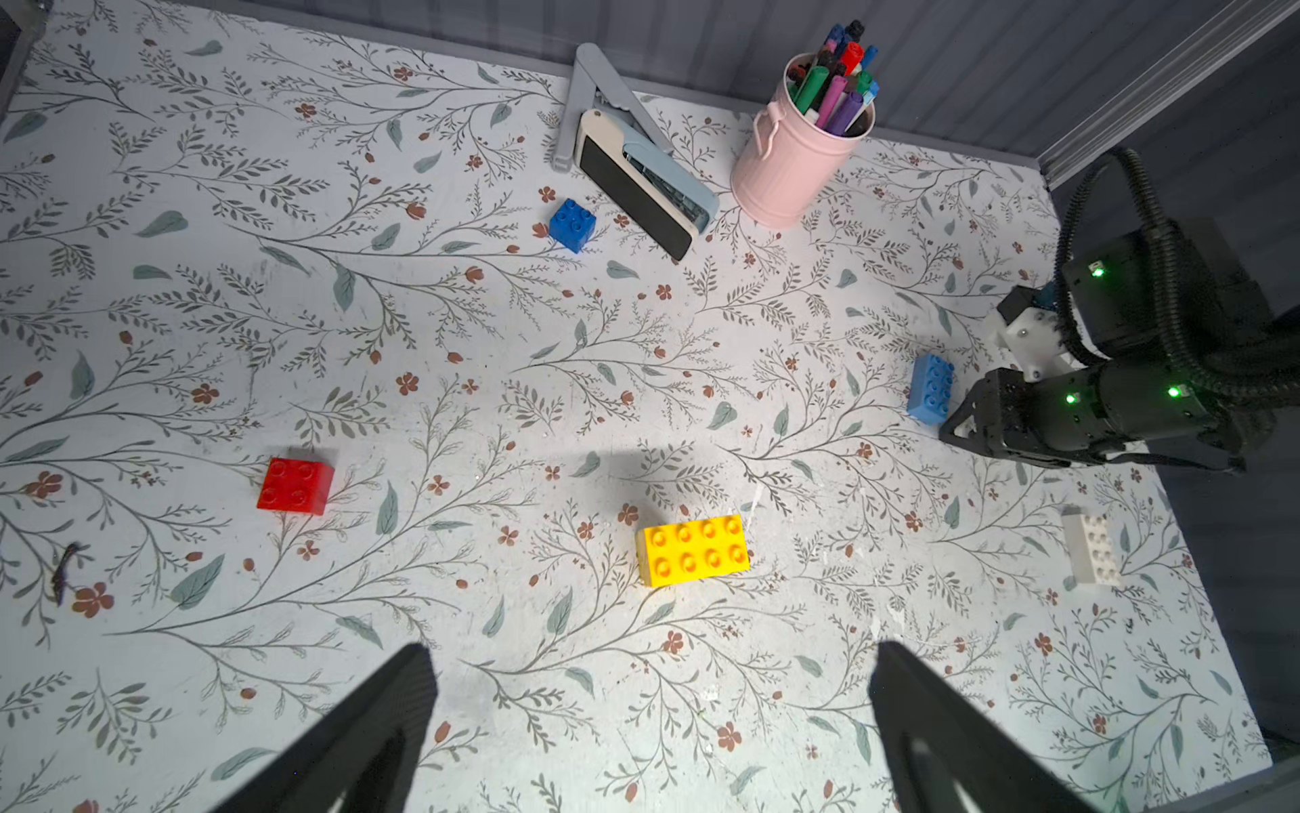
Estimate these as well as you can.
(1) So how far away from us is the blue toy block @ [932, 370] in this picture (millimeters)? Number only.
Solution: 469
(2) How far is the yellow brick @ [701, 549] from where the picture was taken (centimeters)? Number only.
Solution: 28
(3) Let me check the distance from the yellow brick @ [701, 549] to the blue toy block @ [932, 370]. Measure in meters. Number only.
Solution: 0.34
